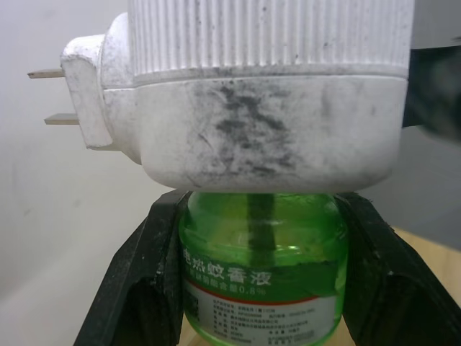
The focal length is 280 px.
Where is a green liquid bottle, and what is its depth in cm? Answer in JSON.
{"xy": [264, 263], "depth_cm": 5.8}
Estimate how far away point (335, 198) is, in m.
0.079
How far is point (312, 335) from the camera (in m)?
0.063
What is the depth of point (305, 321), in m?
0.061
